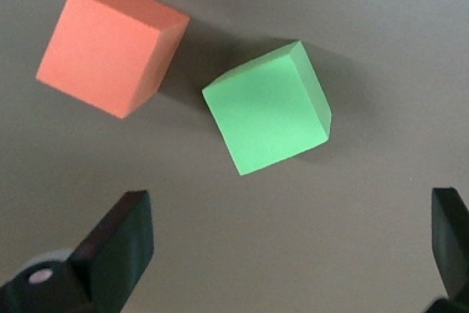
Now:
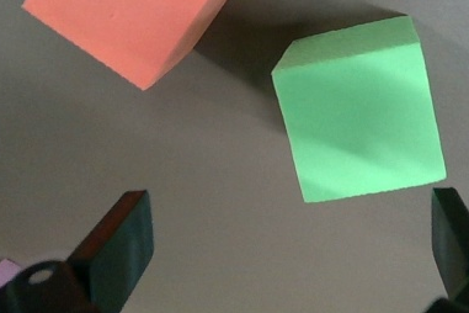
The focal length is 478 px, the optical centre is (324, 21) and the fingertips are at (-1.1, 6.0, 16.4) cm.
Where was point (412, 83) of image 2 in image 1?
[292, 79]
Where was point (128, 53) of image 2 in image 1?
[108, 95]
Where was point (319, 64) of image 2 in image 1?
[231, 79]
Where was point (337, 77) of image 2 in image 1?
[244, 85]
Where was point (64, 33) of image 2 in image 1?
[65, 90]
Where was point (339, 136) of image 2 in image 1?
[252, 124]
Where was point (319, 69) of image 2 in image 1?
[231, 82]
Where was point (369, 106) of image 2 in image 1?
[267, 101]
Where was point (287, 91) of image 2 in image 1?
[214, 101]
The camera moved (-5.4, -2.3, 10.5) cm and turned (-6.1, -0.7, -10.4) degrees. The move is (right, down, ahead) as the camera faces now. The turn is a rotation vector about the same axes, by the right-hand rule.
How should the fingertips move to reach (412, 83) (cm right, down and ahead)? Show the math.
In image 1: (292, 79)
Lens distortion: small
With the camera's turn undone = (292, 79) rotated by (6.1, 0.7, 10.4) degrees = (293, 22)
Disparity in x = 293 - 412 = -119 px
Pixels from centre = 293 - 324 = -31 px
Depth = (focal length × move right - pixels from centre × move ahead) / disparity = (478 × (-5.4) - (-31) × 10.5) / (-119) = (-2581.2 - (-325.5)) / (-119) = -2255.7 / (-119) = 19.0 cm
Right of the camera = (x - centre x) × depth / focal length = (412 - 324) × 19.0 / 478 = 3.5 cm
Down from the camera = (y - centre y) × depth / focal length = (83 - 21) × 19.0 / 478 = 2.5 cm
From the fingertips = (right, down, depth) - fingertips = (3.5, 2.5, 19.0) - (-1.1, 6.0, 16.4) = (4.6, -3.5, 2.6) cm
Between the fingers? no
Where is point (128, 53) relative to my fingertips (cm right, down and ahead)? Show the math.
In image 1: (108, 95)
Lens distortion: small
With the camera's turn undone = (108, 95) rotated by (6.1, 0.7, 10.4) degrees = (111, 5)
Disparity in y = 5 - 53 = -48 px
Pixels from centre = 5 - 21 = -16 px
Depth = (focal length × move down - pixels from centre × move ahead) / disparity = (478 × (-2.3) - (-16) × 10.5) / (-48) = (-1099.4 - (-168)) / (-48) = -931.4 / (-48) = 19.4 cm
Right of the camera = (x - centre x) × depth / focal length = (128 - 324) × 19.4 / 478 = -8.0 cm
Down from the camera = (y - centre y) × depth / focal length = (53 - 21) × 19.4 / 478 = 1.3 cm
From the fingertips = (right, down, depth) - fingertips = (-8.0, 1.3, 19.4) - (-1.1, 6.0, 16.4) = (-6.9, -4.7, 3.0) cm
Between the fingers? no
